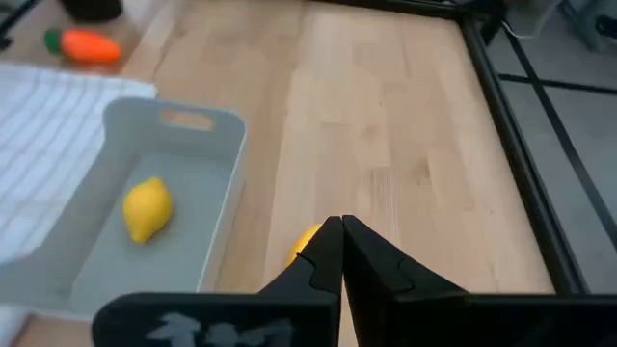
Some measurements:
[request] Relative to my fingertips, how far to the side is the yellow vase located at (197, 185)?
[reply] Yellow vase not found
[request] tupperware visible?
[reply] Yes
